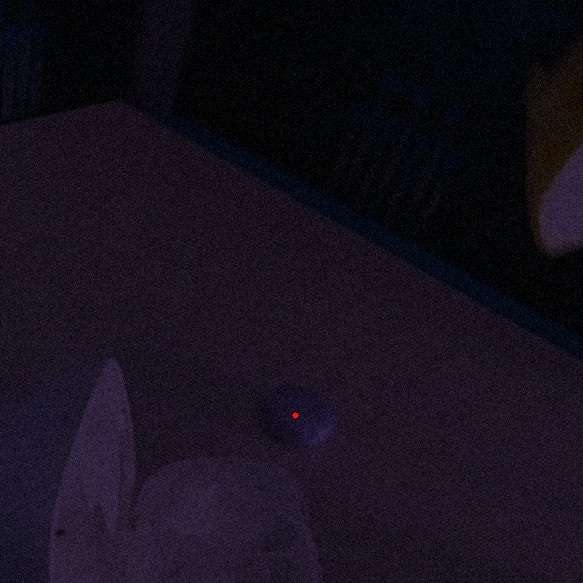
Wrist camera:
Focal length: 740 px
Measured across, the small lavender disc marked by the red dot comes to 5.1cm.
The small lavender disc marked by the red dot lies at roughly 48.7cm from the camera.
